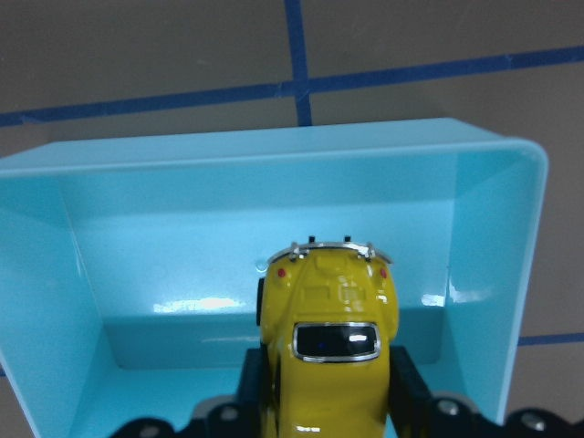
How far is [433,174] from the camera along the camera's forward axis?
0.295 meters

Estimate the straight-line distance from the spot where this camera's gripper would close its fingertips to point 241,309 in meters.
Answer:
0.200

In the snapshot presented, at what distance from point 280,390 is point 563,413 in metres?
0.366

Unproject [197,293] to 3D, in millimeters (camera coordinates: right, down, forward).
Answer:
(-79, 61, 348)

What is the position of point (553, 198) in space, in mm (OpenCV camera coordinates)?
(185, -15, 302)

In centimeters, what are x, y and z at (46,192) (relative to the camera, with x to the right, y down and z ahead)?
(-17.9, -1.9, 30.6)

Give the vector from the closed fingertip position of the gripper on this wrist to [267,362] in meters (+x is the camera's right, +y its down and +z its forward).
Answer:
(-0.021, -0.007, -0.010)

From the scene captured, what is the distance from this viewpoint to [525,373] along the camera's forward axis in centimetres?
36.7

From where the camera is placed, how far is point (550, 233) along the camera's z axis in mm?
313

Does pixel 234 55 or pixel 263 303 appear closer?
pixel 263 303

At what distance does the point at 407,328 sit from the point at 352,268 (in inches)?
8.89

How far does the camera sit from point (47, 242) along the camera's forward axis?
30.7 cm

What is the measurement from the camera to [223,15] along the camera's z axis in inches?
10.41

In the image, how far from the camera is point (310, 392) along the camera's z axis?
4.84 inches

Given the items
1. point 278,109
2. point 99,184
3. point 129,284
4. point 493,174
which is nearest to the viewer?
point 493,174

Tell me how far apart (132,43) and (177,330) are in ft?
0.747

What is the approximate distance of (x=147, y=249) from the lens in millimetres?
334

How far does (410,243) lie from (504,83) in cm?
12.5

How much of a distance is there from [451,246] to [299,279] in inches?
8.09

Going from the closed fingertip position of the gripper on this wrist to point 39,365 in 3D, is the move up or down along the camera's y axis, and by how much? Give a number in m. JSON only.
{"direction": "down", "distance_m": 0.043}

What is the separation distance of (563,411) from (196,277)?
1.144 ft

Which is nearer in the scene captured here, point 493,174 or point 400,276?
point 493,174

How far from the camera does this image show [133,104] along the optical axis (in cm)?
29.2

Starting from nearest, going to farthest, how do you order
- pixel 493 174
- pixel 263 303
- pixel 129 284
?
pixel 263 303 < pixel 493 174 < pixel 129 284

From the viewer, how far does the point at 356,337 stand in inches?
5.43

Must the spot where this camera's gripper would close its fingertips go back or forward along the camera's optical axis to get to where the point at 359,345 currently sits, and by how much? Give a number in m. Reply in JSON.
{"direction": "back", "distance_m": 0.023}
